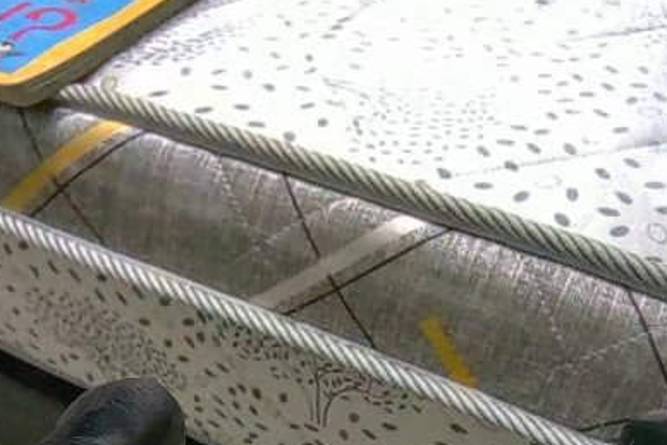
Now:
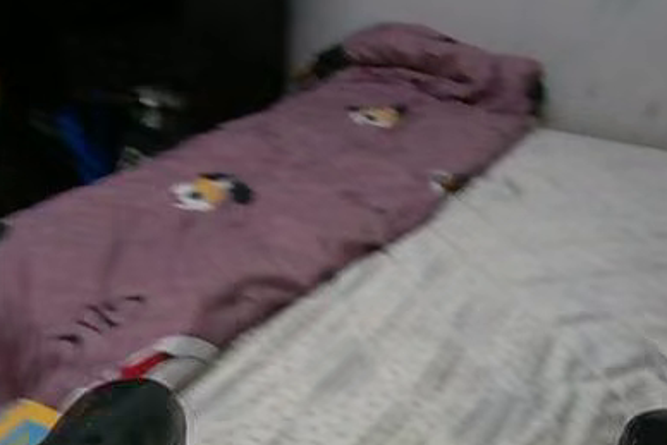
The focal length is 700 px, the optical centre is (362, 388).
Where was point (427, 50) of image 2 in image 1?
out of view
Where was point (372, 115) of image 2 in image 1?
out of view
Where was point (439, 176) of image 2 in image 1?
out of view
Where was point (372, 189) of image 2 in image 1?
out of view
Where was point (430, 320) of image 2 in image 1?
out of view
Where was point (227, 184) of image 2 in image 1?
out of view
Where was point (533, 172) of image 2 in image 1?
out of view
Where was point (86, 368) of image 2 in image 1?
out of view
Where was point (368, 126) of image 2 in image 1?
out of view
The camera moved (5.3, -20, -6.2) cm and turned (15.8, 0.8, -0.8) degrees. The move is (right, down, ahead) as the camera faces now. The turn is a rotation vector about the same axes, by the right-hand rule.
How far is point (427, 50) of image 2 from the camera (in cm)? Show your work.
In image 1: out of view, so can't triangulate
Estimated depth ≈ 133.0 cm
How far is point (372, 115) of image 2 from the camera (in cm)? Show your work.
In image 1: out of view, so can't triangulate
Estimated depth ≈ 122.4 cm
